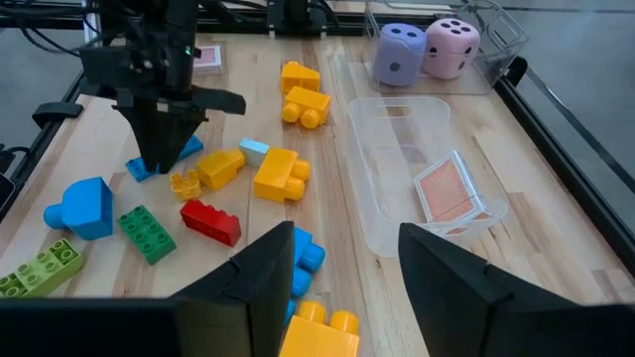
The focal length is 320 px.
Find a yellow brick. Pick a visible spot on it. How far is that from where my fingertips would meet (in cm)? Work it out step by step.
Where the fingertips would meet: pixel (348, 235), depth ≈ 10.9 cm
Yellow brick: pixel (219, 167), depth ≈ 39.9 cm
Ahead = object depth − fingertip depth = 39.9 − 10.9 = 29.0 cm
Right of the fingertips ≈ -13.1 cm
Down from the fingertips ≈ -3.5 cm
Straight-line distance = √(ahead² + right² + down²) = √(29.0² + (-13.1)² + (-3.5)²) = 32.0 cm
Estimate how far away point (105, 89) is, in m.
0.349
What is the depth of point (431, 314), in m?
0.083
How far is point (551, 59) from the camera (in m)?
2.551
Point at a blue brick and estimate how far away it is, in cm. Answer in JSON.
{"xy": [82, 214], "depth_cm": 34.1}
